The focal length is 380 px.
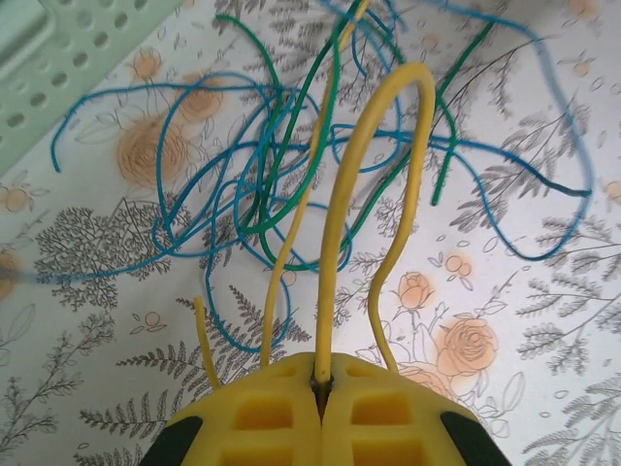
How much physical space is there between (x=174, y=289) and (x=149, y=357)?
0.04 m

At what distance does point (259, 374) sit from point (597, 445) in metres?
0.20

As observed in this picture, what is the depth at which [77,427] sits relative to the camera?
185 millimetres

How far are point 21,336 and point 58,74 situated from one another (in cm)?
13.6

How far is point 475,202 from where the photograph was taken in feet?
0.67

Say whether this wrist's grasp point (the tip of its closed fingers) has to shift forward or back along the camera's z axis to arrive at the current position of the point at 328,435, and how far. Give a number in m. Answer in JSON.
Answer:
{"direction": "back", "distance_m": 0.035}

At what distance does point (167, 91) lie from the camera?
217mm

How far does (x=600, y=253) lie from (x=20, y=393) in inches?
12.15

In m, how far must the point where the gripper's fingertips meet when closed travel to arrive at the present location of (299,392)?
0.02

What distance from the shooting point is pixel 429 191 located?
0.21m

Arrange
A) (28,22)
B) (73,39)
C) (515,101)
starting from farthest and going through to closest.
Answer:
(515,101), (73,39), (28,22)

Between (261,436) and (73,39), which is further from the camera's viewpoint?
(73,39)

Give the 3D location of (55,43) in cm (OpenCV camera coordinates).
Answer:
(-12.2, -9.0, 17.7)

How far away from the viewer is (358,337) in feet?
0.63

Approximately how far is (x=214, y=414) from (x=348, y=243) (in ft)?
0.47

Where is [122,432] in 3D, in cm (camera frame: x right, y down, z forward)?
(-9.5, 9.8, 18.5)

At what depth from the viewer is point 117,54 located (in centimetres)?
21.3

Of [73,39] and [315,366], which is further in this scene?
[73,39]

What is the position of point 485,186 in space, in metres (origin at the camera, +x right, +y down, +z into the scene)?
(0.094, -0.026, 0.207)

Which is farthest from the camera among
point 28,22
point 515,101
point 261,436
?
point 515,101

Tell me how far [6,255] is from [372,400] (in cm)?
22.0

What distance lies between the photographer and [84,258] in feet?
0.66

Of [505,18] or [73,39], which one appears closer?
[73,39]

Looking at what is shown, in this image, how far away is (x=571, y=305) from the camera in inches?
7.68

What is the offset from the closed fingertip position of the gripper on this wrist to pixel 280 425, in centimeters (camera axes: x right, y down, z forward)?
(-0.8, 0.0, -2.7)

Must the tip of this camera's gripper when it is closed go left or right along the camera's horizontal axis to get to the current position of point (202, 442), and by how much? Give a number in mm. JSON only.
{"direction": "left", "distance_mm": 19}

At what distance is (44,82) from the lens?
18.6 cm
